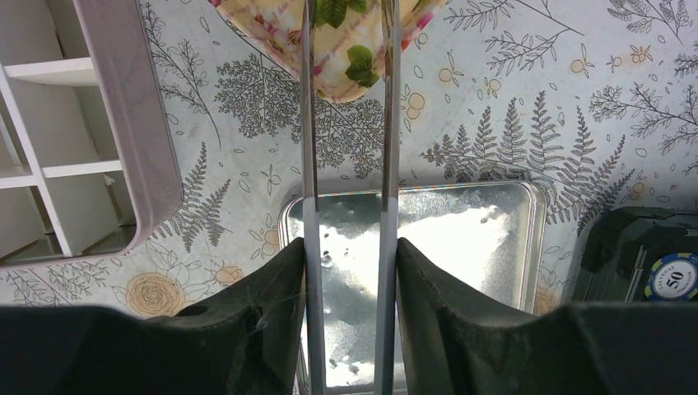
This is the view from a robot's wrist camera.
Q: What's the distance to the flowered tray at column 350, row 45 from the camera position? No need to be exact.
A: It's 212 mm away.
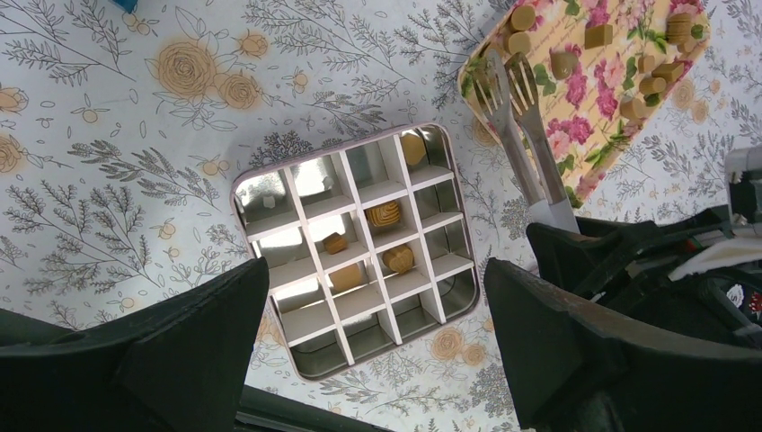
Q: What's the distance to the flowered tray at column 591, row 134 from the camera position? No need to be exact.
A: It's 438 mm away.
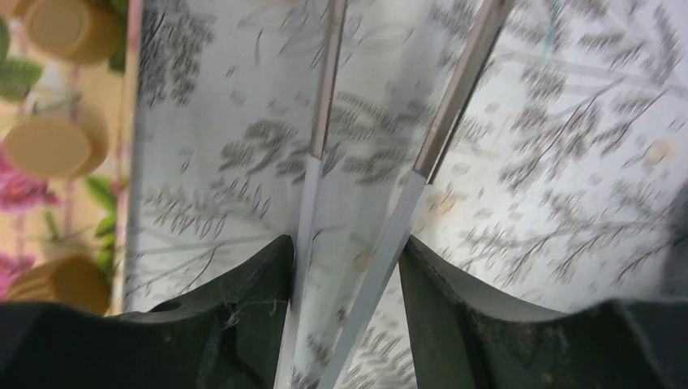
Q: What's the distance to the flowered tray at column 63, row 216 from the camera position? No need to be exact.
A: It's 138 mm away.
